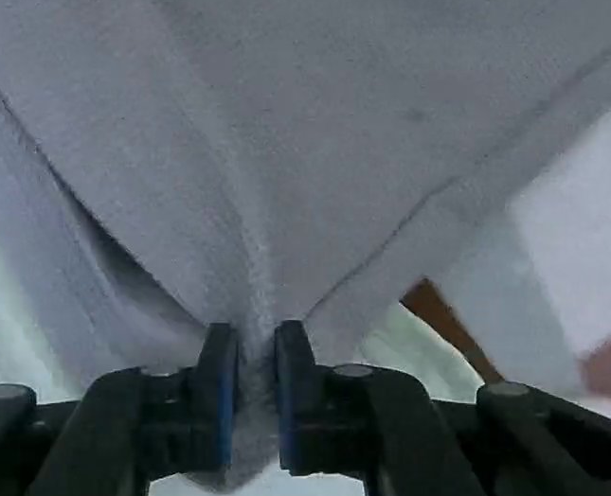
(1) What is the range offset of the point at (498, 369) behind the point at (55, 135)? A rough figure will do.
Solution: 12 cm
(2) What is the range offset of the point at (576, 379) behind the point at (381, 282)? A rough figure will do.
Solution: 5 cm
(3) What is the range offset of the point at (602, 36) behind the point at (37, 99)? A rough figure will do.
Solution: 5 cm
